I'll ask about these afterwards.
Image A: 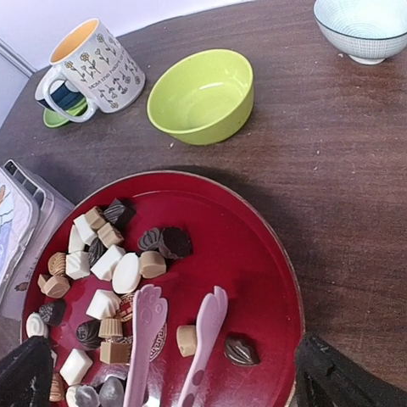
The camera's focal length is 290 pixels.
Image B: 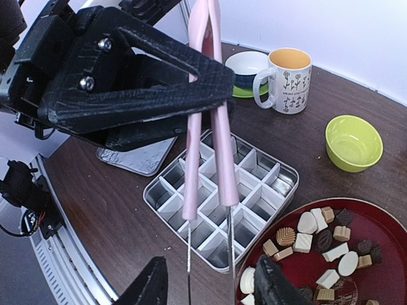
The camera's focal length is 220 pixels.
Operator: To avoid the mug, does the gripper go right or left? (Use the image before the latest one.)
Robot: Right
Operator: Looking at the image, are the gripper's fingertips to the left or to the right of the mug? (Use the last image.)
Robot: Left
